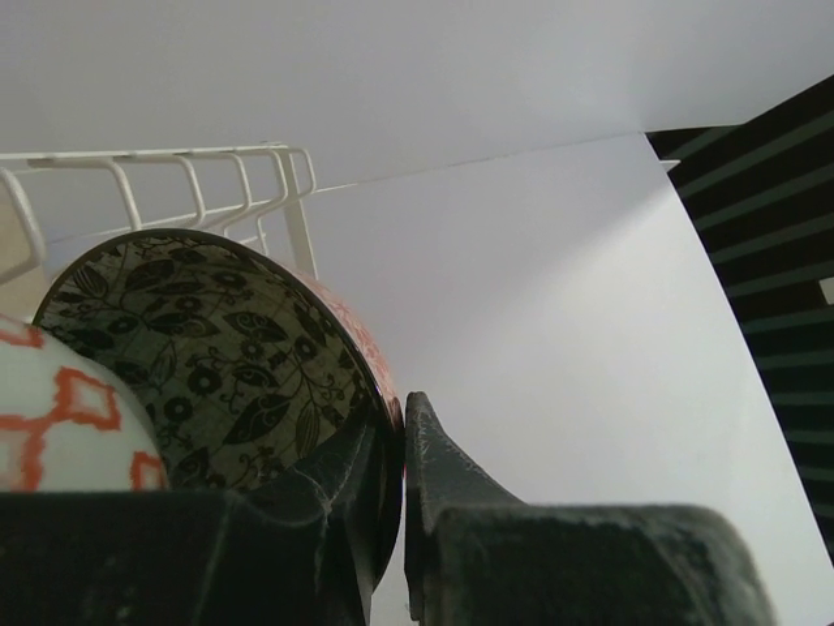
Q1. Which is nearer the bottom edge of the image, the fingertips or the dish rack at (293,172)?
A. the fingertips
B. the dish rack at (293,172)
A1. A

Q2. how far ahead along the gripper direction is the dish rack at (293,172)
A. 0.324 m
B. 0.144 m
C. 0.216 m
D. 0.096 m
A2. C

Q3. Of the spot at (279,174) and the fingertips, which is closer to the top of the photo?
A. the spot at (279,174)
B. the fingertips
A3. A

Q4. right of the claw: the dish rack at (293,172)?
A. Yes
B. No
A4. B

